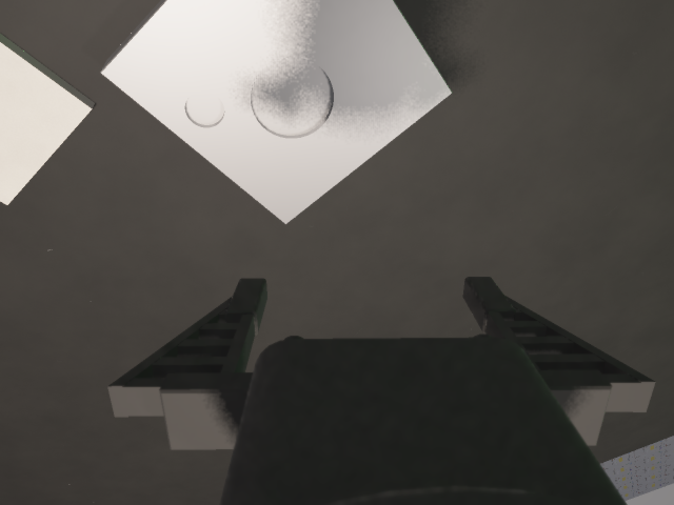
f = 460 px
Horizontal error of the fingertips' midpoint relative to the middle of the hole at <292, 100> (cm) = 0.6
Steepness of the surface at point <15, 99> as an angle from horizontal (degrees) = 0
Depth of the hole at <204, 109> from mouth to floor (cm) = 0.3
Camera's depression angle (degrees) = 48
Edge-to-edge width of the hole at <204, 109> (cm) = 2.1
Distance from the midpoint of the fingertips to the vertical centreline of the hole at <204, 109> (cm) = 5.3
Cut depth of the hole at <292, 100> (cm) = 0.4
